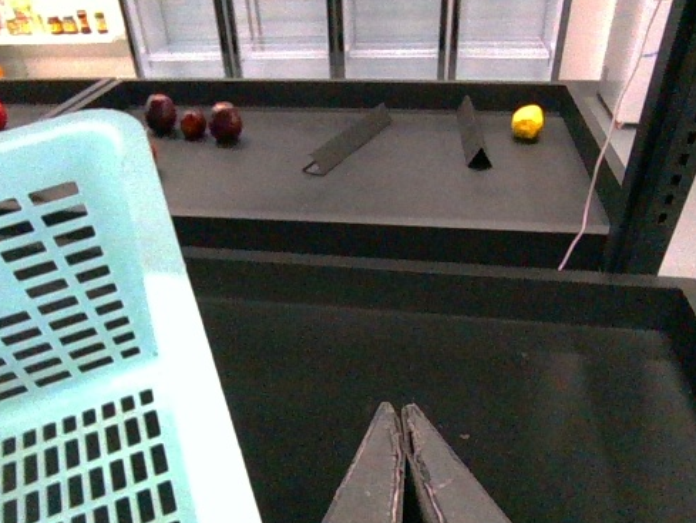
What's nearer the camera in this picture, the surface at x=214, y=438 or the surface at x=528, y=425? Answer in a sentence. The surface at x=214, y=438 is the nearer one.
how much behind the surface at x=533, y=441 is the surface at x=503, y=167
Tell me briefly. 561 millimetres farther.
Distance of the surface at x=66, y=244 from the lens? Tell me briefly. Looks like 347 millimetres.
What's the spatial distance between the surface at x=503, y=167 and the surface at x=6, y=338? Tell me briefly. Around 984 millimetres, point to point.
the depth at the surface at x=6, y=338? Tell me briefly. 363 millimetres from the camera.
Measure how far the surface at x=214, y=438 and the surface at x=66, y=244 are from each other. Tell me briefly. Roughly 226 millimetres in a straight line.
